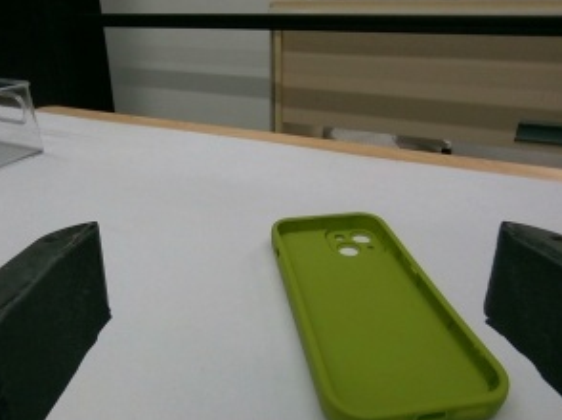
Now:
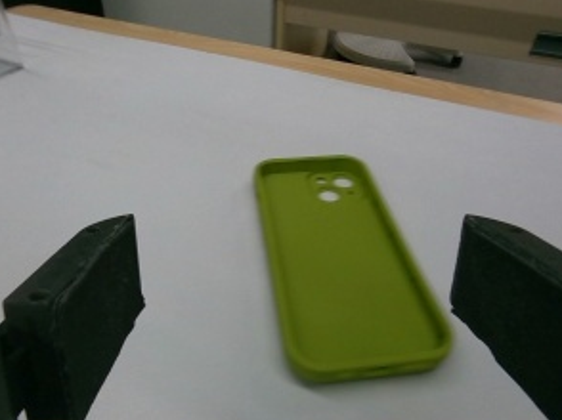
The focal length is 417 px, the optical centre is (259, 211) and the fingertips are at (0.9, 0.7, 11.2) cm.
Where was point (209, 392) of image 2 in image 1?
out of view
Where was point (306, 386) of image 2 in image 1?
out of view
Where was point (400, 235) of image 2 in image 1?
[429, 282]
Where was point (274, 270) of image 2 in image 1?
[301, 319]
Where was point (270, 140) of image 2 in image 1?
[284, 204]
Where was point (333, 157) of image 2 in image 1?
[350, 214]
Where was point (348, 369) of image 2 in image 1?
[397, 416]
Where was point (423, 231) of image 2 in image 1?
[451, 280]
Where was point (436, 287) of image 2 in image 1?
[475, 330]
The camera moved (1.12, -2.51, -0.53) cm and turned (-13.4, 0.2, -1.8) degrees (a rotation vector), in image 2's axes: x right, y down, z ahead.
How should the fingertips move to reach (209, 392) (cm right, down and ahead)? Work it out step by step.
Same point in image 1: out of view, so can't triangulate
Estimated depth ≈ 17.2 cm
Right of the camera = (x − centre x) × depth / focal length = (209 − 259) × 17.2 / 417 = -2.1 cm
Down from the camera = (y − centre y) × depth / focal length = (392 − 211) × 17.2 / 417 = 7.5 cm
Offset = (right, down, depth) − fingertips = (-2.1, 7.5, 17.2) − (0.9, 0.7, 11.2) = (-3.0, 6.8, 6.0) cm
Is that point where the fingertips would close? no
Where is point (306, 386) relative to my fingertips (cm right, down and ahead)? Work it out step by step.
Same point in image 1: out of view, so can't triangulate
Estimated depth ≈ 17.3 cm
Right of the camera = (x − centre x) × depth / focal length = (306 − 259) × 17.3 / 417 = 1.9 cm
Down from the camera = (y − centre y) × depth / focal length = (386 − 211) × 17.3 / 417 = 7.3 cm
Offset = (right, down, depth) − fingertips = (1.9, 7.3, 17.3) − (0.9, 0.7, 11.2) = (1.0, 6.6, 6.1) cm
Is that point where the fingertips would close? no
